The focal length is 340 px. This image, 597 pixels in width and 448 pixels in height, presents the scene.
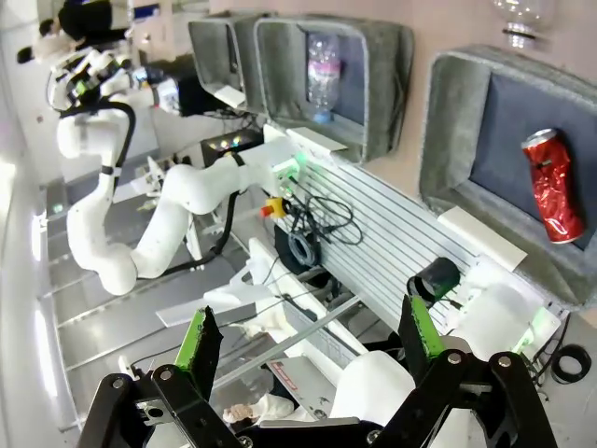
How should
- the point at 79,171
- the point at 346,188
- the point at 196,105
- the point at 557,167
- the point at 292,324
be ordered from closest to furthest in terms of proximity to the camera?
1. the point at 557,167
2. the point at 346,188
3. the point at 292,324
4. the point at 196,105
5. the point at 79,171

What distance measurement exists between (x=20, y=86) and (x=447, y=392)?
18.499ft

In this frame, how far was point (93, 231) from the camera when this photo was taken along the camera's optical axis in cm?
75.1

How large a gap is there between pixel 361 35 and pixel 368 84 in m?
0.070

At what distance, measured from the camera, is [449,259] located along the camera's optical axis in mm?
715

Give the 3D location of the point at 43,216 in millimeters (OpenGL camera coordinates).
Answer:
(-3714, 220, -3985)

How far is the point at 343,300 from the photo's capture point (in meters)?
1.167

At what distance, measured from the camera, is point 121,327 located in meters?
3.228

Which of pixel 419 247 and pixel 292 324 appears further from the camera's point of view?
pixel 292 324

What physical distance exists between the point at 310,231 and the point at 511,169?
0.797 m

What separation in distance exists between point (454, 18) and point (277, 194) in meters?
0.836

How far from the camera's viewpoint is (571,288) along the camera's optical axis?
12.41 inches

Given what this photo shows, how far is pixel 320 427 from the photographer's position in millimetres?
83

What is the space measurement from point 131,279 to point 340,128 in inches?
25.43

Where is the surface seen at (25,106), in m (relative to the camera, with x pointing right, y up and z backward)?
(-4.001, 1.827, -3.594)

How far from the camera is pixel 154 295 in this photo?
3582mm

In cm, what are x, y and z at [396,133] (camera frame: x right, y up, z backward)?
(16.4, 16.0, -53.1)

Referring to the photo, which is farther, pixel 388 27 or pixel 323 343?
pixel 323 343

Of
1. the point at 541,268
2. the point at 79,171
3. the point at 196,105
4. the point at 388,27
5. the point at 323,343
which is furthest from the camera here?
the point at 79,171

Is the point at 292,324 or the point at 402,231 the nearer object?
the point at 402,231

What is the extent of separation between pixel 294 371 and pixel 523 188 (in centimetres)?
112.4

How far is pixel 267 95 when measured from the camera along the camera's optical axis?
2.174ft

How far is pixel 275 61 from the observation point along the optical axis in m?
0.624
